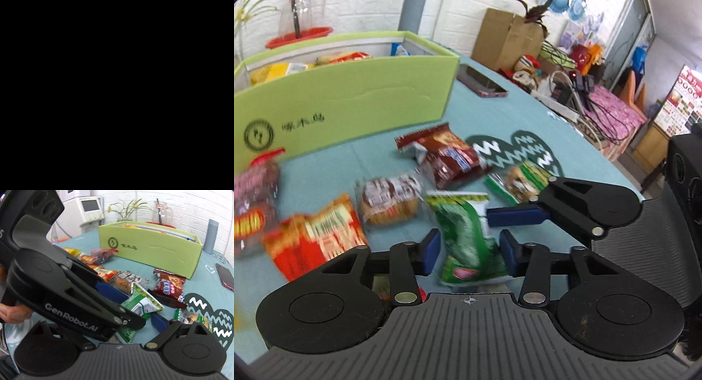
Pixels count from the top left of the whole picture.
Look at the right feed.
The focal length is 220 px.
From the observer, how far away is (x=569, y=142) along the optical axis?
363 mm

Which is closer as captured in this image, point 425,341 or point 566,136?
point 425,341

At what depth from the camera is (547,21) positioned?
0.906 metres

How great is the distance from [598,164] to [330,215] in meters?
0.398

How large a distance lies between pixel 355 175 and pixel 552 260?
0.180m

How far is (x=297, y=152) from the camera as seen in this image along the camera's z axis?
6.68 inches

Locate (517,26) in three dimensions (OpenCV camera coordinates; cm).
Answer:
(17.0, -59.8, 65.5)

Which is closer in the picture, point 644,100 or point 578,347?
point 578,347

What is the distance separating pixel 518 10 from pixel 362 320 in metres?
1.136

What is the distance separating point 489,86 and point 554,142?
0.174 meters

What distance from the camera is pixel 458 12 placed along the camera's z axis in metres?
0.635

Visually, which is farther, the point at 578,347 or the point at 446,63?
the point at 446,63

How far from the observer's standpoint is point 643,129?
6.661 feet

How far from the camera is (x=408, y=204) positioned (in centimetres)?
15.6

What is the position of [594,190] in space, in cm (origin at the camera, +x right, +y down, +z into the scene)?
(9.3, 0.6, 14.9)

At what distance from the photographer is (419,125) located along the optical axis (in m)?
0.262

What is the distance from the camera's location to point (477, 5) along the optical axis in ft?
2.111
